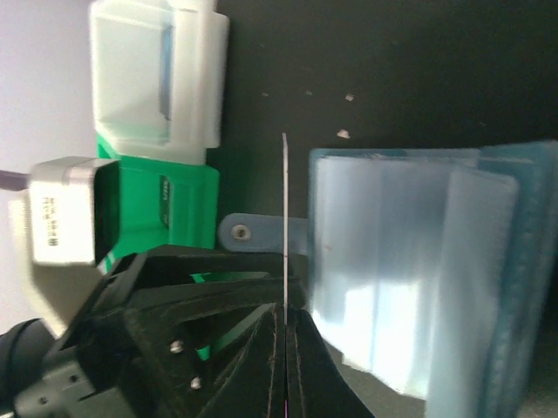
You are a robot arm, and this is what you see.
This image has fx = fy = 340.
the spot at pixel 506,29 camera distance - 10.9 cm
the spot at pixel 272,78 depth (from camera) - 22.1 cm
3D dist the spot at pixel 135,189 to the spot at pixel 272,78 - 24.9 cm
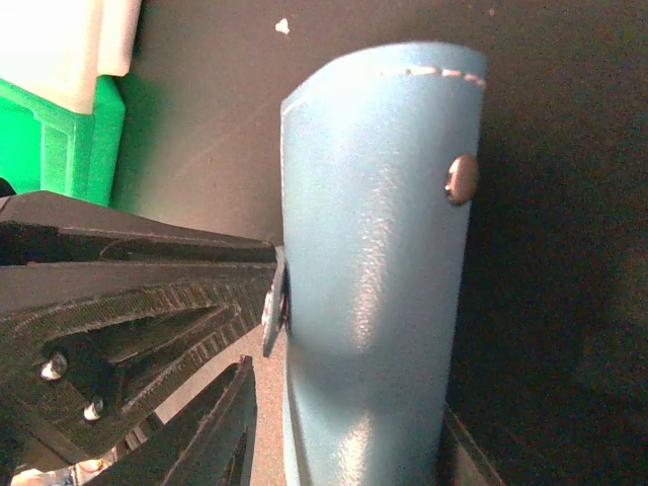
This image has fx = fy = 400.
the spot at pixel 57,433 camera distance - 10.6 cm
the spot at pixel 307,22 depth (from camera) - 11.1 cm
3D dist the spot at pixel 96,164 to the spot at pixel 307,22 - 19.8 cm
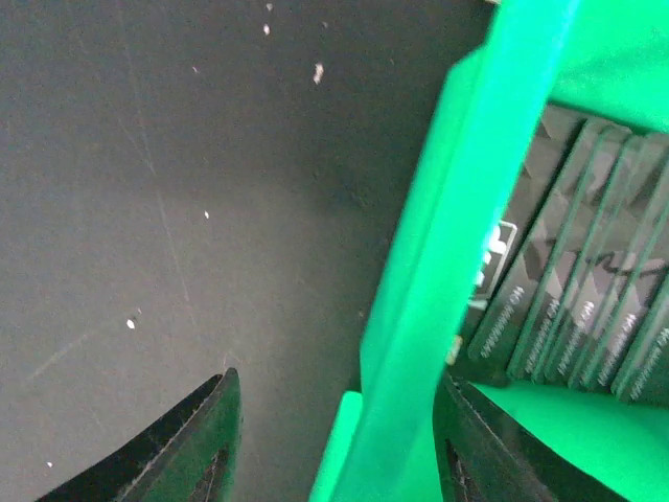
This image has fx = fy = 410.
the spot at pixel 217,250 camera distance - 15.1 cm
the spot at pixel 319,181 depth (from camera) - 14.2 cm
3D dist the spot at pixel 217,250 to the spot at pixel 321,305 - 4.3 cm
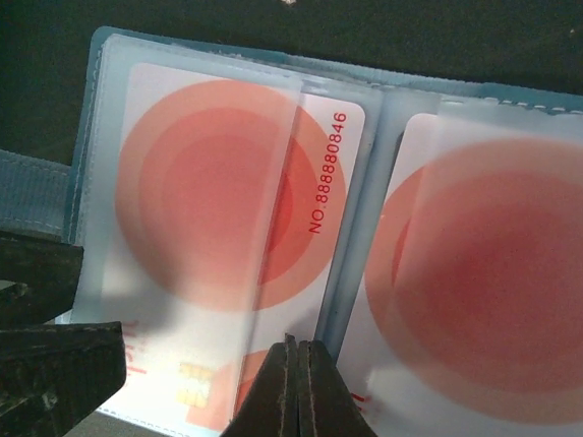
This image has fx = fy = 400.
the spot at pixel 104,101 camera distance - 9.4 cm
the spot at pixel 499,221 depth (from camera) - 7.4 cm
3D dist the spot at pixel 175,329 to the spot at pixel 386,124 - 6.8 cm
